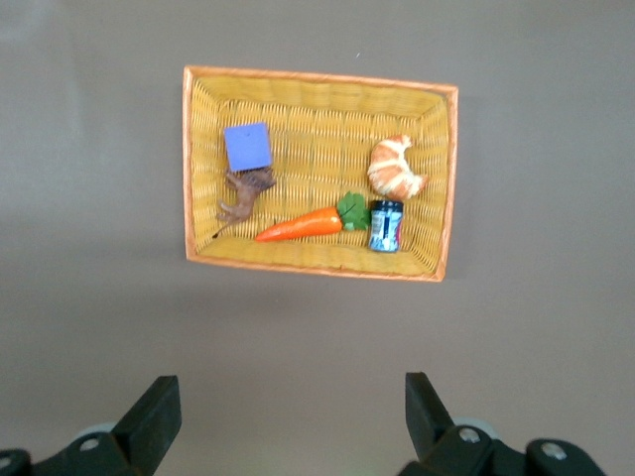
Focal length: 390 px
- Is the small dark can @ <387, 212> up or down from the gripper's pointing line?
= Up.
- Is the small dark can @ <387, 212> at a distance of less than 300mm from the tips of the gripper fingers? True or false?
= False.
